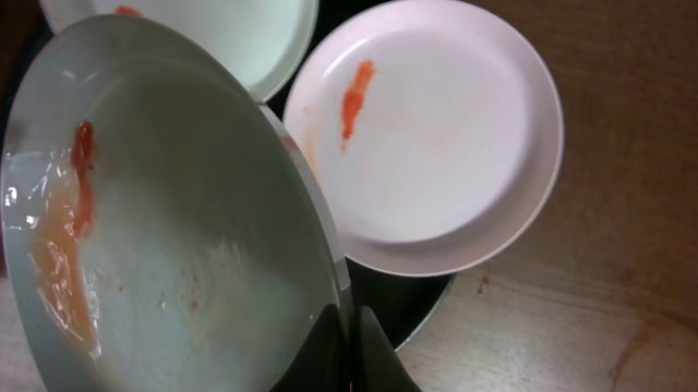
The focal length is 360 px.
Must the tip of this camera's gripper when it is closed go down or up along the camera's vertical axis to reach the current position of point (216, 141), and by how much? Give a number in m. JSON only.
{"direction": "up", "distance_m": 0.053}

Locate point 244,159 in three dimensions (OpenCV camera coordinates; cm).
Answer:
(-3.3, -1.2, 11.5)

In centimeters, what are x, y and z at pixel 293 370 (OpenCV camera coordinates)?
(-0.9, 3.0, 6.1)

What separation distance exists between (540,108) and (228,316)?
0.223 metres

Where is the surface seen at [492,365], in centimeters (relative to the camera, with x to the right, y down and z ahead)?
(12.2, 14.2, 29.2)

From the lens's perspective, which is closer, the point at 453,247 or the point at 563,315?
the point at 453,247

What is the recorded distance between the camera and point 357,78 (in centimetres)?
26.1

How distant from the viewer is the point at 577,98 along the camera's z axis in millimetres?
271

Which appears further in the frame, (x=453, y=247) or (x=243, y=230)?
(x=453, y=247)

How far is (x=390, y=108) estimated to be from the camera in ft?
0.860

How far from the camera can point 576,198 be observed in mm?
277

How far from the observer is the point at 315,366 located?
0.203 ft

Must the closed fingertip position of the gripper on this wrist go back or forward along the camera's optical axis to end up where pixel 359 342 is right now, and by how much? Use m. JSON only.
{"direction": "back", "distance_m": 0.023}

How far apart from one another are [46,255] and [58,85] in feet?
0.223

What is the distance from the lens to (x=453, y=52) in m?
0.248

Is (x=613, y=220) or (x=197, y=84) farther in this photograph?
(x=613, y=220)

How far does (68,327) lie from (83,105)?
0.092 meters

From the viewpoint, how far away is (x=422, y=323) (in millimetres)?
270

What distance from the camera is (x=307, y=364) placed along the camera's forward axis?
0.206 ft

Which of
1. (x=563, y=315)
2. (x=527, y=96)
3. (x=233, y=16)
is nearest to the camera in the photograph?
(x=527, y=96)

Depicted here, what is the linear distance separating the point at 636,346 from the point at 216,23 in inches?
16.48

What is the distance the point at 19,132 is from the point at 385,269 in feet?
0.687

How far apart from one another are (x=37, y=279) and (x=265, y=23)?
0.209 metres

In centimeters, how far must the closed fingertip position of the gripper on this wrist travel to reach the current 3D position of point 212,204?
6.1

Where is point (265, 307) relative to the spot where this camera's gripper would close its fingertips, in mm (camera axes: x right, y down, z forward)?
(-26, 2, 22)

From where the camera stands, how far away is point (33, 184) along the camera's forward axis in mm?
135

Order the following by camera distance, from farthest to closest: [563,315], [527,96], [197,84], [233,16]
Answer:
[563,315] > [233,16] > [527,96] > [197,84]
